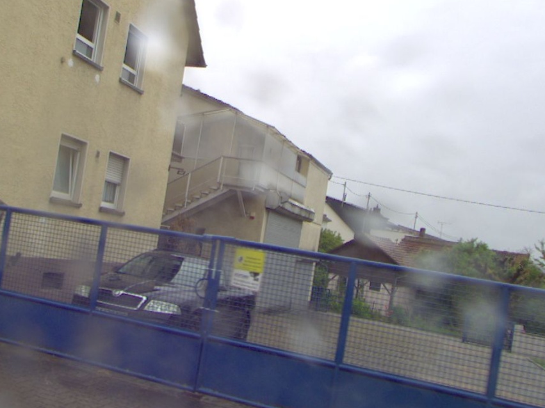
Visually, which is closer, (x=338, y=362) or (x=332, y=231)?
(x=338, y=362)

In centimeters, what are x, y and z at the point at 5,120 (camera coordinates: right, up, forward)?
(-466, 140, 1059)

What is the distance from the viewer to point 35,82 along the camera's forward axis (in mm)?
11264

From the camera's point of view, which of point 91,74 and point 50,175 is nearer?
point 50,175

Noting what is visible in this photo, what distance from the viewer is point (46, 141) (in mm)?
11781

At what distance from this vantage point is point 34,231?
11.7 meters

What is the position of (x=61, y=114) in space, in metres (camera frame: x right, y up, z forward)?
(-4.18, 1.71, 12.17)

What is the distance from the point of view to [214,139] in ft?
76.7

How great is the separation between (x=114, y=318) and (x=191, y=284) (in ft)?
3.16

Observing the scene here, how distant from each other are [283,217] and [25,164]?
573 inches

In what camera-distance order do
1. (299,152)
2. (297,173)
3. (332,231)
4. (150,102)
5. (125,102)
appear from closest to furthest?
(125,102) < (150,102) < (299,152) < (297,173) < (332,231)

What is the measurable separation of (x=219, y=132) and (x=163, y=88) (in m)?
7.03

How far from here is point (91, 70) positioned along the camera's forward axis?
1304cm

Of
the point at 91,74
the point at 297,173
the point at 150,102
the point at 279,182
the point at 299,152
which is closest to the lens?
the point at 91,74

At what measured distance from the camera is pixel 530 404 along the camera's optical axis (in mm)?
11029

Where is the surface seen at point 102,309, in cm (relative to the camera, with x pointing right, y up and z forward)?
(-218, -129, 781)

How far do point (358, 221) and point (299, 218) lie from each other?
41971 millimetres

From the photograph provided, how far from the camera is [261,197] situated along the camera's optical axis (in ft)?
74.8

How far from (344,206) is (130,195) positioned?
177ft

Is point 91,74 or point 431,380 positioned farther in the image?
point 91,74

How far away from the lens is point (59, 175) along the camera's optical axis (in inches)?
503

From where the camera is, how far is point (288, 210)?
23789 mm

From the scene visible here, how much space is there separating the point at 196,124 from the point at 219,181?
225cm
